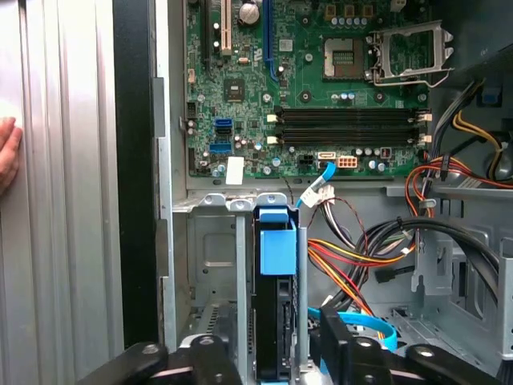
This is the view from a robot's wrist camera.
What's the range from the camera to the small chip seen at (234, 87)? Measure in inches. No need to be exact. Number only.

12

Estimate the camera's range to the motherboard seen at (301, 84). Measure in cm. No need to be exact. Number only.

32

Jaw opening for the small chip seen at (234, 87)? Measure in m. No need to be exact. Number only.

0.02

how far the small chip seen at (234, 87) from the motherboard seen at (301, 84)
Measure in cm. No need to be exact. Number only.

7

